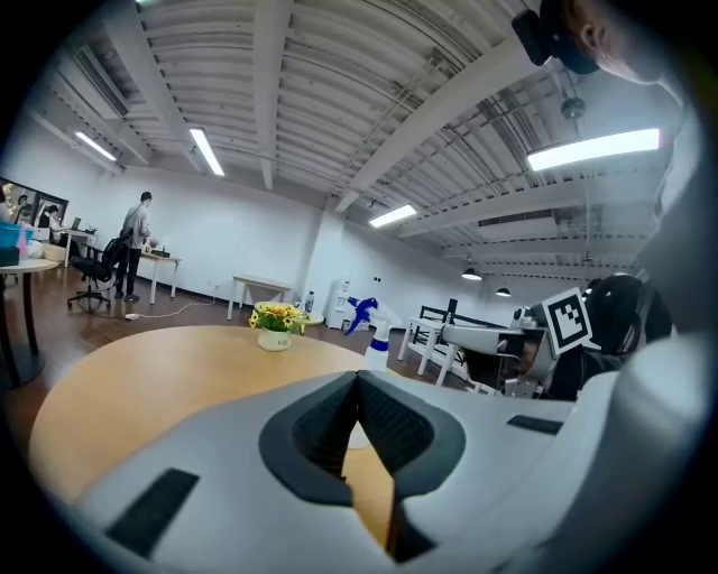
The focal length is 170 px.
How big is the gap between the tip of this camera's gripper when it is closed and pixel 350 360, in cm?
73.9

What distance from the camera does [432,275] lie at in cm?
528.4

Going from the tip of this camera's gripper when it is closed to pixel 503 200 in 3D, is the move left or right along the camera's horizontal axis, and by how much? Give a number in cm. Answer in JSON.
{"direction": "right", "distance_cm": 242.0}

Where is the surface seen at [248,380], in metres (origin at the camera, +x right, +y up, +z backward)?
(-0.335, -0.283, -0.416)

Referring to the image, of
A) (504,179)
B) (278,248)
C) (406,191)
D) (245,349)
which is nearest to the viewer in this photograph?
(245,349)

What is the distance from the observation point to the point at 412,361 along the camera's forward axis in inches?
107.11

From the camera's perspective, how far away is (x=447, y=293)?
5578 millimetres

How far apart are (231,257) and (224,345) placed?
146.30 inches

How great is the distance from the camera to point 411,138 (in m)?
1.447

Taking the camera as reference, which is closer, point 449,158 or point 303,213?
point 449,158

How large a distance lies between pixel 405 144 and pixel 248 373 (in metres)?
2.346

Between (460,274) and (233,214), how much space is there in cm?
721.9

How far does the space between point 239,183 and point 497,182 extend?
202.48 inches

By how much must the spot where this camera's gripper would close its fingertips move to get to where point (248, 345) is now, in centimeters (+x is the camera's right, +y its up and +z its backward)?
(-47.7, -19.6, -50.5)

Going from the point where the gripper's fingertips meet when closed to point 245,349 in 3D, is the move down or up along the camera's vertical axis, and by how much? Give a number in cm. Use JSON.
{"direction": "down", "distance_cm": 19.8}

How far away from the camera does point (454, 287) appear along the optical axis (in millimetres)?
5717

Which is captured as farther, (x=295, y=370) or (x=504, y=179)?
(x=504, y=179)

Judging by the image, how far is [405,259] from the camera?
15.946ft

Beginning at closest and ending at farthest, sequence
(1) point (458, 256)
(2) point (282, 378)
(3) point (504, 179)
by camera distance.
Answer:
1. (2) point (282, 378)
2. (3) point (504, 179)
3. (1) point (458, 256)

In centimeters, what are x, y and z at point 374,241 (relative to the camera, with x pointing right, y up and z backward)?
(37.4, 121.4, -446.0)

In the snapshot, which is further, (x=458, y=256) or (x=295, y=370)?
(x=458, y=256)

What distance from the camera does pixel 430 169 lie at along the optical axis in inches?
91.43

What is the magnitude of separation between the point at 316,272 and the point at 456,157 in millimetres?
3447

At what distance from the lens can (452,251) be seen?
494.9 centimetres

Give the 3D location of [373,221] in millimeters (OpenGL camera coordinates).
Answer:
(265, 1356, -3377)

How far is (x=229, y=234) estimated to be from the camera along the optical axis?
3180 mm

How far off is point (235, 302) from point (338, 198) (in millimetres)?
3469
